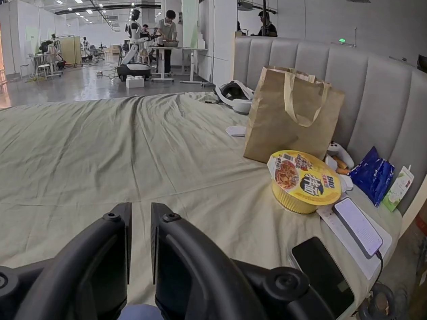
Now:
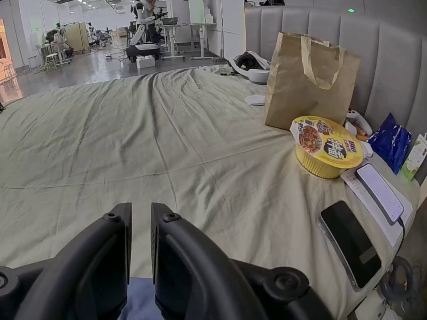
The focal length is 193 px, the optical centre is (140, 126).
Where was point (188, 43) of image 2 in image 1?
[179, 66]
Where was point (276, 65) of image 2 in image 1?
[258, 99]
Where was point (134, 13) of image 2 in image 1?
[128, 33]
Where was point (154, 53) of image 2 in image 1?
[144, 74]
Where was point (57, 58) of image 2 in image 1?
[48, 69]
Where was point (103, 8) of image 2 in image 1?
[99, 24]
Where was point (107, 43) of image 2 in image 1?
[100, 59]
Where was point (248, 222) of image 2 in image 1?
hidden
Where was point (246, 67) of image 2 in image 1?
[231, 96]
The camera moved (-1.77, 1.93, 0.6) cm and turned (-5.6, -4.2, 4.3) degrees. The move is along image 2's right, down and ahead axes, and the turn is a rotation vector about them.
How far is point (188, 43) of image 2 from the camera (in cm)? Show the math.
Match in image 1: (179, 66)
Lens distortion: too large to triangulate
Estimated depth: about 484.6 cm
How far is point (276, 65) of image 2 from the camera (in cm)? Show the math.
Match in image 1: (258, 99)
Lens distortion: too large to triangulate
Estimated depth: about 36.0 cm
